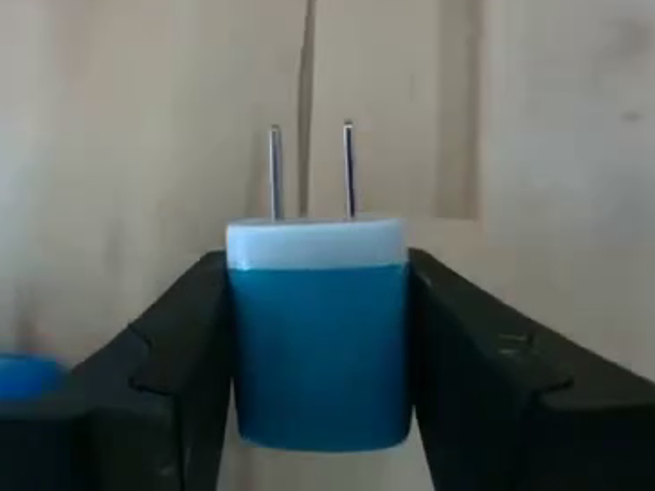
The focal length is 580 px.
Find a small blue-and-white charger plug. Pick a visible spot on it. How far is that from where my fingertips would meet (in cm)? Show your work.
Where the fingertips would meet: at (316, 274), depth ≈ 11.0 cm
Small blue-and-white charger plug: at (319, 326), depth ≈ 8.7 cm
Ahead = object depth − fingertip depth = 8.7 − 11.0 = -2.3 cm
Right of the fingertips ≈ -0.2 cm
Down from the fingertips ≈ 0.4 cm
Total distance = √(ahead² + right² + down²) = √((-2.3)² + (-0.2)² + 0.4²) = 2.3 cm
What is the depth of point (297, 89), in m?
0.155
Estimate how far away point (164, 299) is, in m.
0.083
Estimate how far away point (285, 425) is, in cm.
8.8
